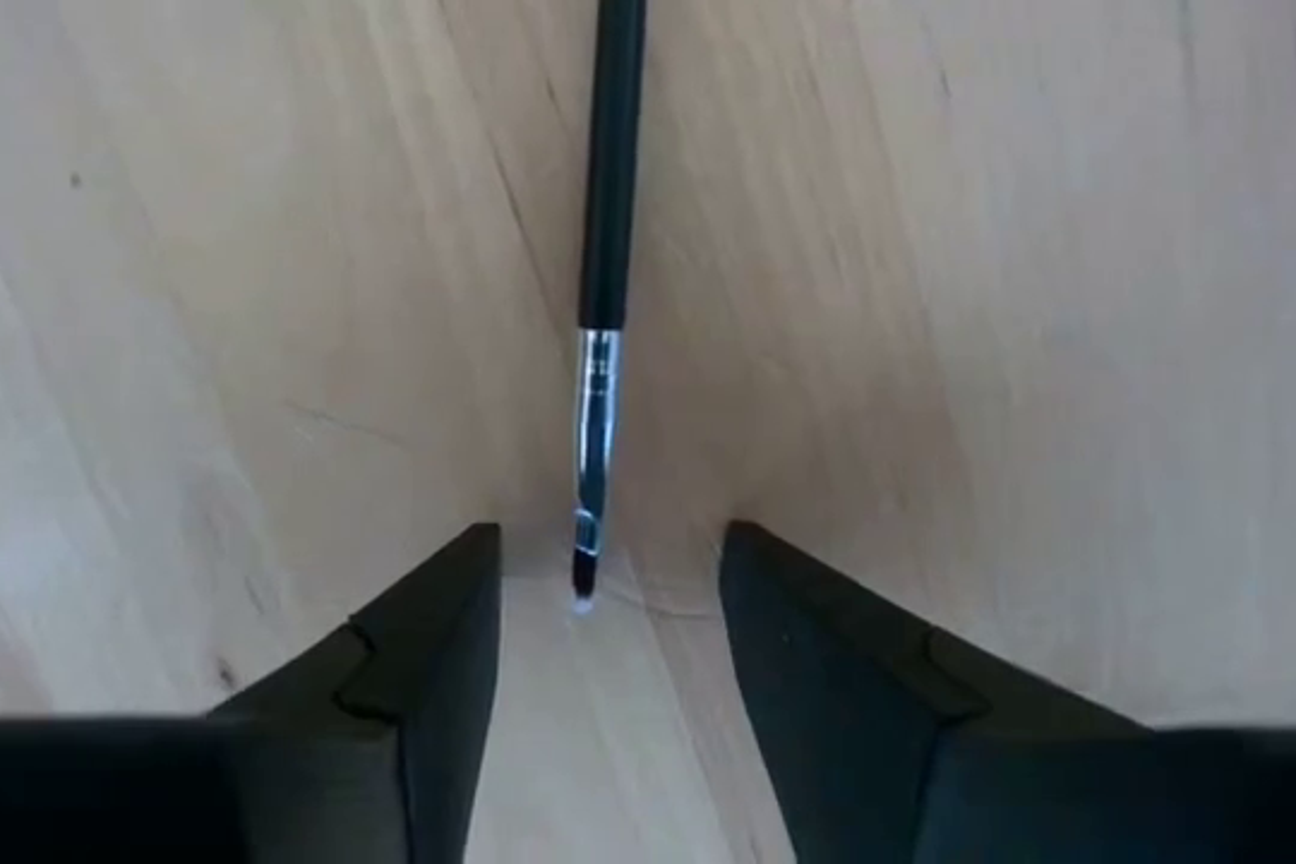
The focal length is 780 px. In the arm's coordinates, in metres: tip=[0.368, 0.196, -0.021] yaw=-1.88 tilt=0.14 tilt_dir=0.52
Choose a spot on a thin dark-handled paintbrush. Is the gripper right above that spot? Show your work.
Thin dark-handled paintbrush: pixel (610, 217)
Where the gripper would land: (623, 559)
Gap right in the image ≈ -0.002 m
Gap up in the image ≈ 0.047 m
Image right, in the arm's axes = (cos(yaw), sin(yaw)) = (cos(-1.88), sin(-1.88)) = (-0.304, -0.953)
Image up, in the arm's axes = (-sin(yaw), cos(yaw)) = (0.953, -0.304)
Move = gap right · image right + gap up · image up = -0.002 · (-0.304, -0.953) + 0.047 · (0.953, -0.304) = (0.045, -0.012) m
Goal = tip + move = (0.368, 0.196) + (0.045, -0.012) = (0.413, 0.184) m
Distance to move = √(0.045² + (-0.012)²) = 0.047 m
Lined up (within 0.02 m)? 0.047 ≥ 0.02, so no
